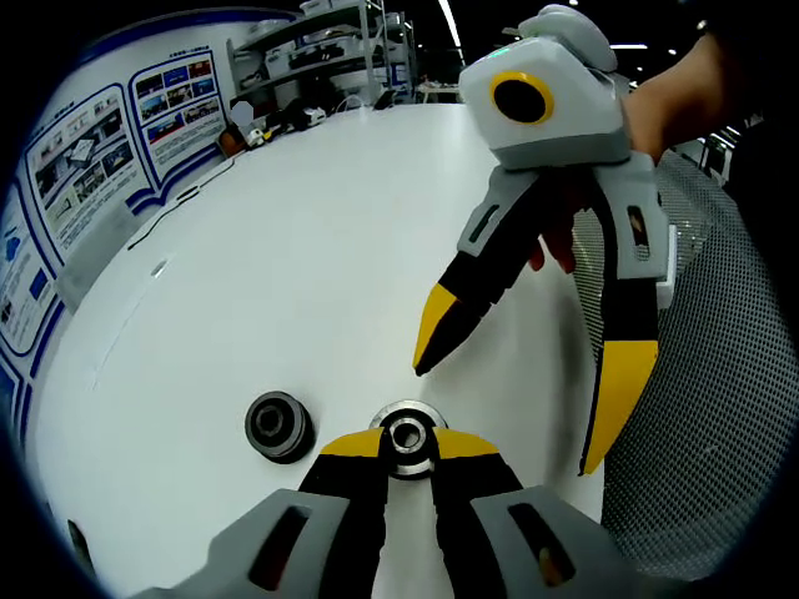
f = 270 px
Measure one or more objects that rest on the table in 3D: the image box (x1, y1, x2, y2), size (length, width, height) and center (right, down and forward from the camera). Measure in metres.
- black cylindrical part: [245, 392, 316, 464]; [0.041, 0.040, 0.022]; [-0.071, 0.078, 0.135] m

